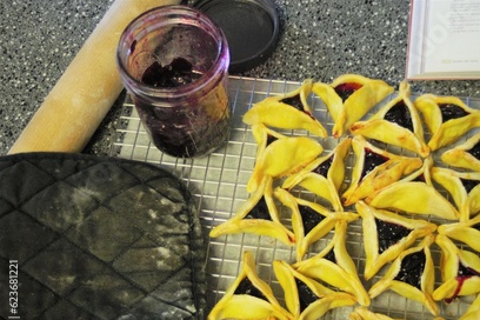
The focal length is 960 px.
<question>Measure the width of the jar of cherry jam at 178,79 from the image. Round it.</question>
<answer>About 0.08 meters.</answer>
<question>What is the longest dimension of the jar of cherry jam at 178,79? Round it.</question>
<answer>About 0.13 meters.</answer>
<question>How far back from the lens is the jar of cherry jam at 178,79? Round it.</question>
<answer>About 0.79 meters.</answer>
